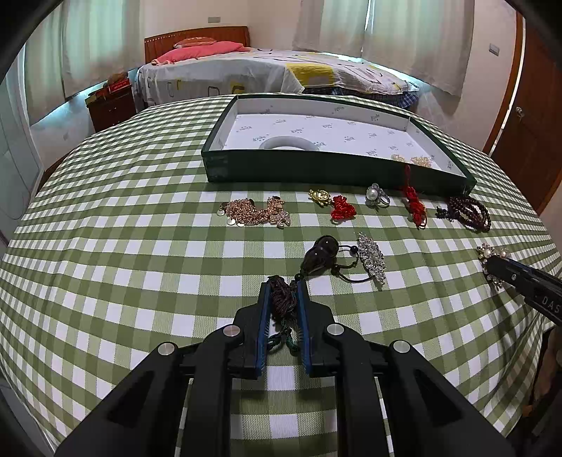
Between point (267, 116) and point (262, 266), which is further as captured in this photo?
point (267, 116)

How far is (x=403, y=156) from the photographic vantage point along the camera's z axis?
0.876ft

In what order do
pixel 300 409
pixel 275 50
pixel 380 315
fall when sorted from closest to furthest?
pixel 300 409, pixel 380 315, pixel 275 50

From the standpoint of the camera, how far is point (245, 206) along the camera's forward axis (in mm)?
177

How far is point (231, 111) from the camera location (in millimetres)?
278

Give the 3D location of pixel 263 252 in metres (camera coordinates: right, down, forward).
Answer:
(-0.014, 0.012, 0.150)

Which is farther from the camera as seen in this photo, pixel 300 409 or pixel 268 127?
pixel 268 127

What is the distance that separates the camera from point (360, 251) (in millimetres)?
151

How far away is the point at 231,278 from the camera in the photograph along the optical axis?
13.6 cm

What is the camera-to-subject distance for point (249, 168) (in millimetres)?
187

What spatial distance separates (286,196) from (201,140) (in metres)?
0.165

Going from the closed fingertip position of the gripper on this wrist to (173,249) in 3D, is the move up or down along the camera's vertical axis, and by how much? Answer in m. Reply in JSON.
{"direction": "up", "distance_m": 0.024}

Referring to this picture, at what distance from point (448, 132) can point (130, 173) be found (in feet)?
6.507

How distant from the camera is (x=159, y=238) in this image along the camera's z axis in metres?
0.151

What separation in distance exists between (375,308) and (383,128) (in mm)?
341

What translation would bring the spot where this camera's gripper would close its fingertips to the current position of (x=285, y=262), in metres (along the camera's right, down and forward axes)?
(0.001, -0.016, 0.016)

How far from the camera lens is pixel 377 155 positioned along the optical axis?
0.256 meters

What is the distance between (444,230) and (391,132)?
0.240 meters

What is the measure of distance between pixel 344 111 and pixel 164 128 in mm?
316

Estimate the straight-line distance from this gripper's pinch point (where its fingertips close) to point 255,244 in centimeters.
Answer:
4.2

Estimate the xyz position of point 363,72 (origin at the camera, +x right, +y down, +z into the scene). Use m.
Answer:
(0.442, -0.905, 0.889)

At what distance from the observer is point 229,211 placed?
172mm

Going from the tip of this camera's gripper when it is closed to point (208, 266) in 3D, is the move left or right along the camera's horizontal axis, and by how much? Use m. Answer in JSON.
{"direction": "left", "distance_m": 0.052}

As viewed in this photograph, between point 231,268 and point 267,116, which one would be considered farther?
point 267,116

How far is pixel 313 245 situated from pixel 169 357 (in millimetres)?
111

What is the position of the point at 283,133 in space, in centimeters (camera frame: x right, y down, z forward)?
(0.0, -14.0, 27.4)

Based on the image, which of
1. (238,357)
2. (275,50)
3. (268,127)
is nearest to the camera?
(238,357)
